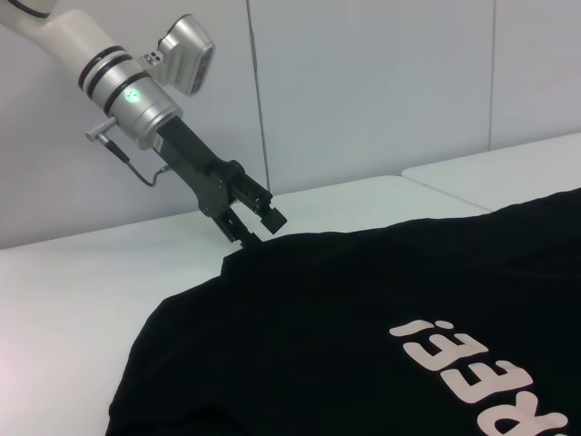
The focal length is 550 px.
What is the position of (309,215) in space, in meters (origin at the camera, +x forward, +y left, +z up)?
(0.702, -0.016, 0.004)

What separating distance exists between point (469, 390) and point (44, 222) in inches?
22.55

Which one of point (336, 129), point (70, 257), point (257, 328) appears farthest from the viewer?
point (336, 129)

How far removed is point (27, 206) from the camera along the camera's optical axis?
2.284 feet

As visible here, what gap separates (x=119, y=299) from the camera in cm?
52.2

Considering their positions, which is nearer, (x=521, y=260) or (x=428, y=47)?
(x=521, y=260)

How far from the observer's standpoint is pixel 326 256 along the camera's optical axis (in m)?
0.55

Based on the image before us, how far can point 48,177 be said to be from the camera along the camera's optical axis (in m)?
0.69

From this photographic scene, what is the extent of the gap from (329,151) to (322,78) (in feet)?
0.35

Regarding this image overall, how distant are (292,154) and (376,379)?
0.49 m

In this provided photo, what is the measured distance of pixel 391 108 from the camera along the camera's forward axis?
838 millimetres

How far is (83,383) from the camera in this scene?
0.40 meters

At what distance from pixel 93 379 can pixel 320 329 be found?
6.71 inches

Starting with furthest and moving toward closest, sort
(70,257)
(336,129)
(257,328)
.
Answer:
(336,129)
(70,257)
(257,328)

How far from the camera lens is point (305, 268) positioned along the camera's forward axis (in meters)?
0.53

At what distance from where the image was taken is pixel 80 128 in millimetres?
689

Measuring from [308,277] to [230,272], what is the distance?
80 millimetres

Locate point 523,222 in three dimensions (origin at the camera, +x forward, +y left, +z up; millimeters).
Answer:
(604, -247, -4)

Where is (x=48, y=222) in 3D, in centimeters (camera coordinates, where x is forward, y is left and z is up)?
(71.2, 31.8, -0.5)

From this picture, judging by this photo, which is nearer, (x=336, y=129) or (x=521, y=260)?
(x=521, y=260)

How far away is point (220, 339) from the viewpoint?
1.387ft

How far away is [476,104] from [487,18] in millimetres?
128
